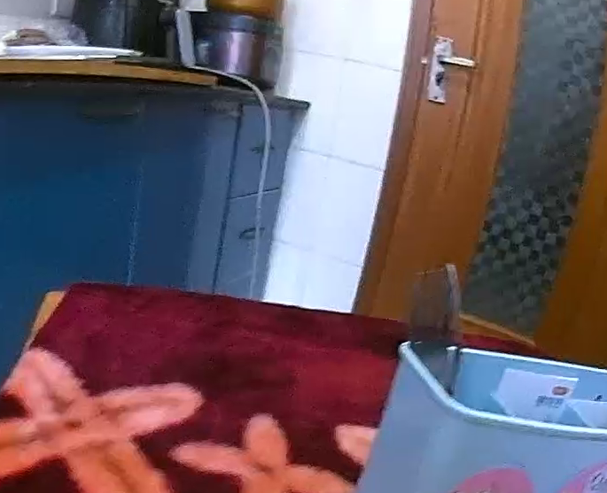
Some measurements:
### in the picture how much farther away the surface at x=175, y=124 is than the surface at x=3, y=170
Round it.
approximately 37 centimeters

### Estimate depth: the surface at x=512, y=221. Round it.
approximately 143 centimeters

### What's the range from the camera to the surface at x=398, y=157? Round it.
approximately 148 centimeters

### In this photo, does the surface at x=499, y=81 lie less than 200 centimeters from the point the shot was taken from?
yes

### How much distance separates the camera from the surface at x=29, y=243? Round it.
approximately 69 centimeters

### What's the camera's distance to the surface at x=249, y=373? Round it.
approximately 38 centimeters

